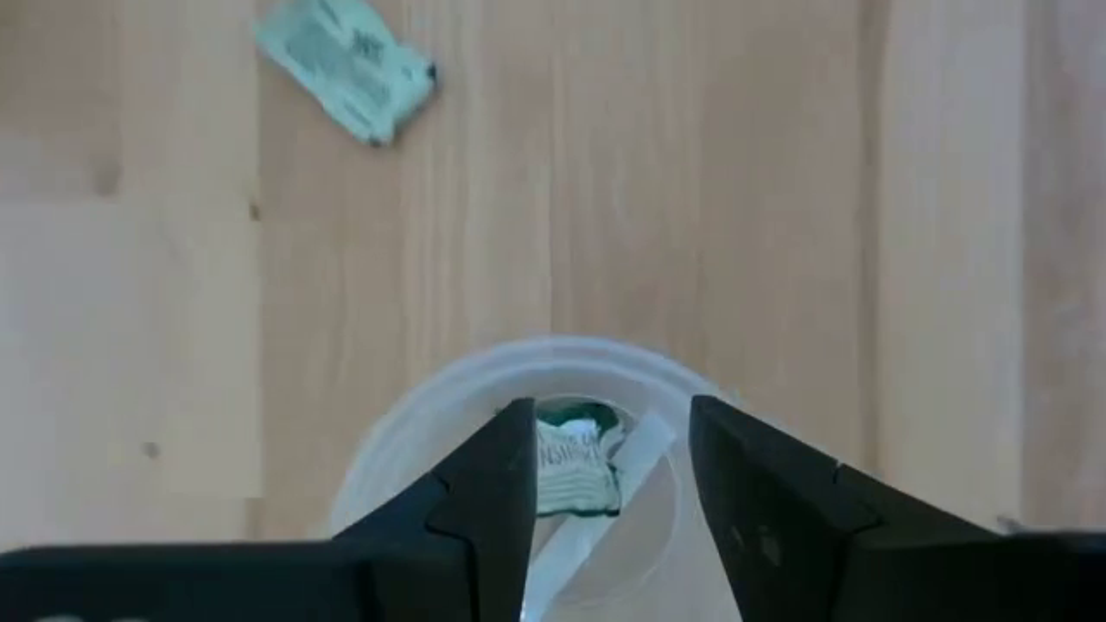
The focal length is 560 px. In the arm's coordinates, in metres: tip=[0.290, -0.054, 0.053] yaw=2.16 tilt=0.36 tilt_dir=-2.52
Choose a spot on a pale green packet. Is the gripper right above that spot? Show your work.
Pale green packet: at (329, 40)
Where the gripper would land: (594, 384)
Offset right in the image ≈ -0.083 m
Offset up in the image ≈ 0.107 m
Image right, in the arm's axes = (cos(yaw), sin(yaw)) = (cos(2.16), sin(2.16)) = (-0.556, 0.831)
Image up, in the arm's axes = (-sin(yaw), cos(yaw)) = (-0.831, -0.556)
Move = offset right · image right + offset up · image up = -0.083 · (-0.556, 0.831) + 0.107 · (-0.831, -0.556) = (-0.043, -0.128) m
Target = tip + move = (0.290, -0.054) + (-0.043, -0.128) = (0.247, -0.182) m
Distance to move = √((-0.043)² + (-0.128)²) = 0.135 m
Lined up (within 0.02 m)? 0.135 ≥ 0.02, so no
